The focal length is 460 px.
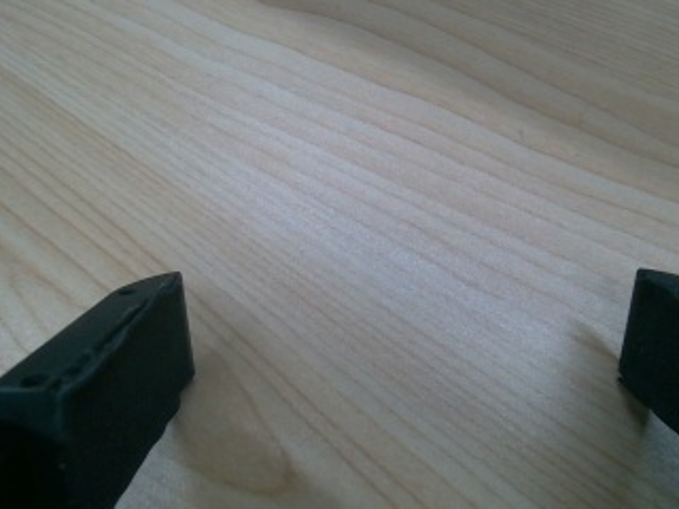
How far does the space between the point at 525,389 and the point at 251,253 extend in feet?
0.225

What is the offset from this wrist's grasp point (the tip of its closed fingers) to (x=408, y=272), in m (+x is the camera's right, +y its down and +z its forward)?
(0.001, -0.002, -0.004)

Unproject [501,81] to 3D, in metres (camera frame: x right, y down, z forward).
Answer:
(0.048, -0.051, 0.134)

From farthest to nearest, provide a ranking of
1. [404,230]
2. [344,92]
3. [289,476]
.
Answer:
1. [344,92]
2. [404,230]
3. [289,476]

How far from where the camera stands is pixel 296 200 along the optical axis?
11.8 cm

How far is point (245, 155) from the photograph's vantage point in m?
0.125

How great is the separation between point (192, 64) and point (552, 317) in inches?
4.88

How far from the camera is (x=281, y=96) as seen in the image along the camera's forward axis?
0.441 feet

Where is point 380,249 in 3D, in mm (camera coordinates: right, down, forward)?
(10, -1, 111)

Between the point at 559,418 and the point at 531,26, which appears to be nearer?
the point at 559,418

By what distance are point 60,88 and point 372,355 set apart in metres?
0.121

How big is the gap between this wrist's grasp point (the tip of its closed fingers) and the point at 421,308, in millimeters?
11

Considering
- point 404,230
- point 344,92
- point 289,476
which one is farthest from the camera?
point 344,92

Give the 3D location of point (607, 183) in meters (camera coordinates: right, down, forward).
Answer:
(0.070, -0.019, 0.116)

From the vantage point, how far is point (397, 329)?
4.00 inches

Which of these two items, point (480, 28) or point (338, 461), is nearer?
point (338, 461)

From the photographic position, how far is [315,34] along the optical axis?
14.6cm

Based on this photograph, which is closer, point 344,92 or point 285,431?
point 285,431

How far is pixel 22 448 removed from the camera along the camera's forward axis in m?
0.052

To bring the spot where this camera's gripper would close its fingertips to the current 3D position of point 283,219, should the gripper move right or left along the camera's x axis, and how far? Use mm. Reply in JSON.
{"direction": "left", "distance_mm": 29}

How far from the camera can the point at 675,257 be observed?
106 millimetres

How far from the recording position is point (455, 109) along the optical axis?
0.129 metres

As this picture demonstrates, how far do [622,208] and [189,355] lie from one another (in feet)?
0.352

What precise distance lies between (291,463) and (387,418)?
0.81 inches

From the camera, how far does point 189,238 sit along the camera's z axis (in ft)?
0.376

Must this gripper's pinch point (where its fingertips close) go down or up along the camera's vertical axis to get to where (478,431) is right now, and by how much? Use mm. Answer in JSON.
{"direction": "down", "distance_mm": 29}

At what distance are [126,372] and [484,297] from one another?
7.4cm
